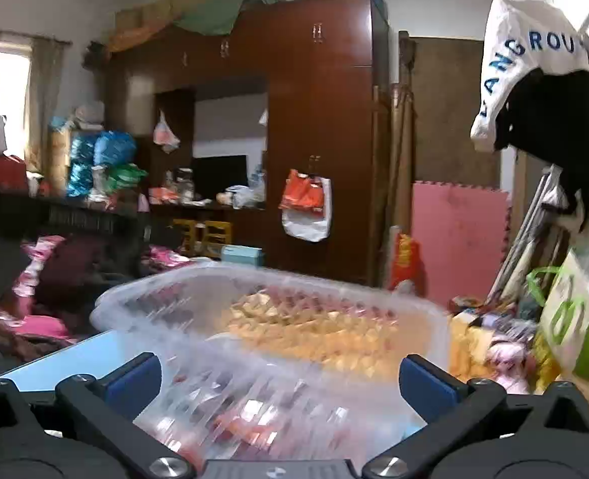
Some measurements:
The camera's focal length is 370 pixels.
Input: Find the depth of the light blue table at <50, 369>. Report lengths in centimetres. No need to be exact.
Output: Somewhere near 37 cm.
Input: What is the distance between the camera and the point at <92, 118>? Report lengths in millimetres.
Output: Somewhere near 3316 mm.
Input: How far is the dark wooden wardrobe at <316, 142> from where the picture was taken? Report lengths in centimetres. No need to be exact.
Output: Roughly 253 cm.
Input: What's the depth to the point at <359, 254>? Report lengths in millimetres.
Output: That's 2498 mm.
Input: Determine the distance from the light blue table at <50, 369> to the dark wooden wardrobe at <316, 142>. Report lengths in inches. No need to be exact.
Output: Looks like 93 in.
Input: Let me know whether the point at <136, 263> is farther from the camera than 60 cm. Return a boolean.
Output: true
